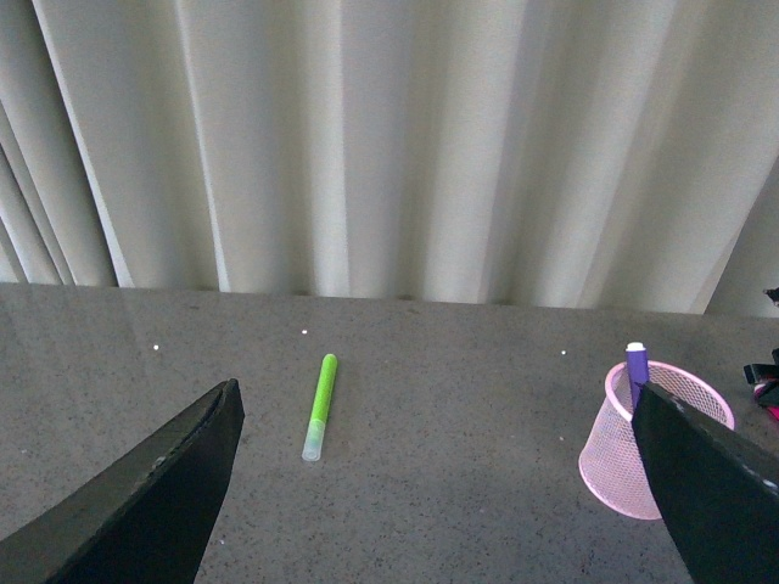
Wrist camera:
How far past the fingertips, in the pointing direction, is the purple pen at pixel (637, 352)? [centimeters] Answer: 23.1 cm.
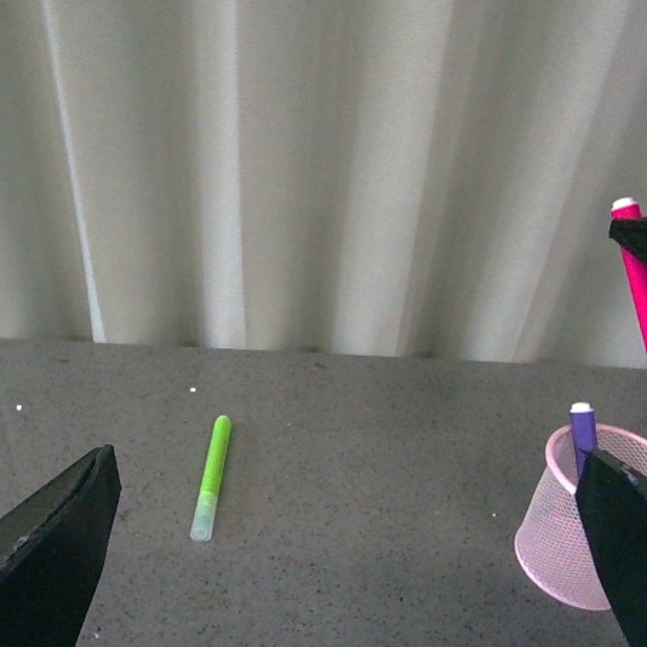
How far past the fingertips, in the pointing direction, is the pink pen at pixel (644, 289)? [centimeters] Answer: 23.2 cm.
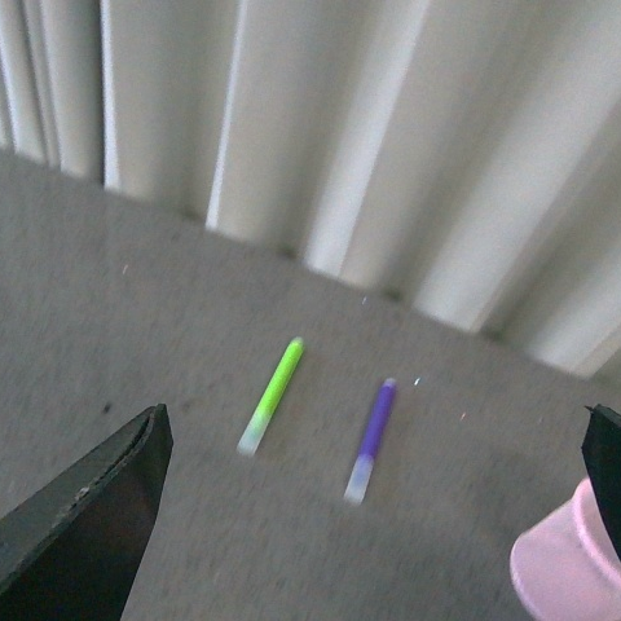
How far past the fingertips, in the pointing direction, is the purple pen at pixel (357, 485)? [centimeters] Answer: 22.5 cm.
